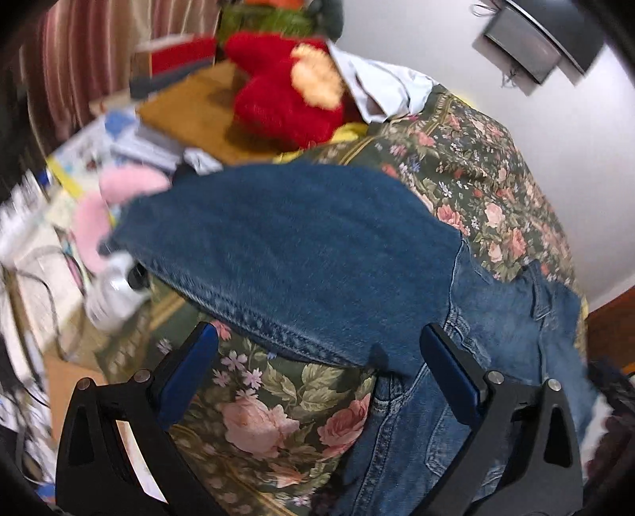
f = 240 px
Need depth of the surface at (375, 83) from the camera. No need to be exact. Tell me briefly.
The surface at (375, 83) appears at a camera distance of 37 cm.
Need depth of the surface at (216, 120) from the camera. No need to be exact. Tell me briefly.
The surface at (216, 120) appears at a camera distance of 33 cm.
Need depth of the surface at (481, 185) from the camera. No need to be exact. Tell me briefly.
The surface at (481, 185) appears at a camera distance of 36 cm.
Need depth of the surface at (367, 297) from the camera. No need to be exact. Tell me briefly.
The surface at (367, 297) appears at a camera distance of 16 cm.
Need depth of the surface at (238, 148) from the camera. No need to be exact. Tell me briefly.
The surface at (238, 148) appears at a camera distance of 33 cm.
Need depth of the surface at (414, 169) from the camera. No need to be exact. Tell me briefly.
The surface at (414, 169) appears at a camera distance of 27 cm.
